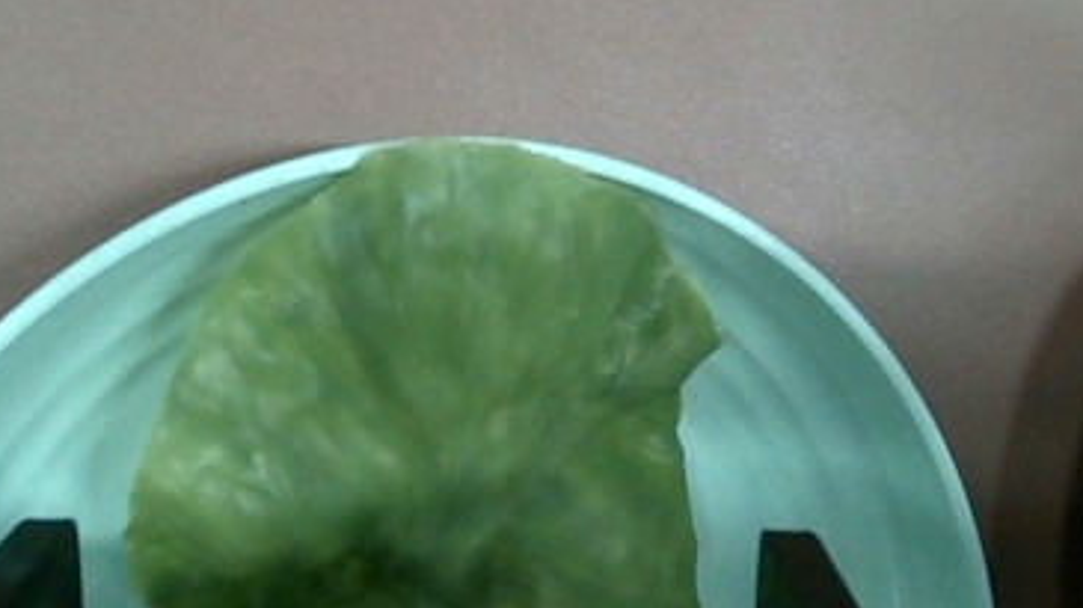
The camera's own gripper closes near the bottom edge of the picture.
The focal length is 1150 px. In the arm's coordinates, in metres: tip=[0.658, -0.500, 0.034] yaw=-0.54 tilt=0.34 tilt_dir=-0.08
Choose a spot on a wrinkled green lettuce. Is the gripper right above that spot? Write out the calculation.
Wrinkled green lettuce: at (413, 529)
Spot straight below the gripper: (395, 552)
Gap right in the image ≈ 0.003 m
Gap up in the image ≈ 0.003 m
Image right, in the arm's axes = (cos(yaw), sin(yaw)) = (cos(-0.54), sin(-0.54)) = (0.858, -0.514)
Image up, in the arm's axes = (-sin(yaw), cos(yaw)) = (0.514, 0.858)
Move = gap right · image right + gap up · image up = 0.003 · (0.858, -0.514) + 0.003 · (0.514, 0.858) = (0.004, 0.001) m
New position = tip + move = (0.658, -0.500) + (0.004, 0.001) = (0.662, -0.499) m
Length of the move = √(0.004² + 0.001²) = 0.004 m
Lined up (within 0.02 m)? 0.004 < 0.02, so yes
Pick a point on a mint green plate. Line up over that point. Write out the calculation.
Mint green plate: at (811, 431)
Spot straight below the gripper: (395, 552)
Gap right in the image ≈ 0.079 m
Gap up in the image ≈ 0.012 m
Image right, in the arm's axes = (cos(yaw), sin(yaw)) = (cos(-0.54), sin(-0.54)) = (0.858, -0.514)
Image up, in the arm's axes = (-sin(yaw), cos(yaw)) = (0.514, 0.858)
Move = gap right · image right + gap up · image up = 0.079 · (0.858, -0.514) + 0.012 · (0.514, 0.858) = (0.074, -0.030) m
New position = tip + move = (0.658, -0.500) + (0.074, -0.030) = (0.732, -0.530) m
Length of the move = √(0.074² + (-0.030)²) = 0.080 m
Already lined up (within 0.02 m)? 0.080 ≥ 0.02, so no
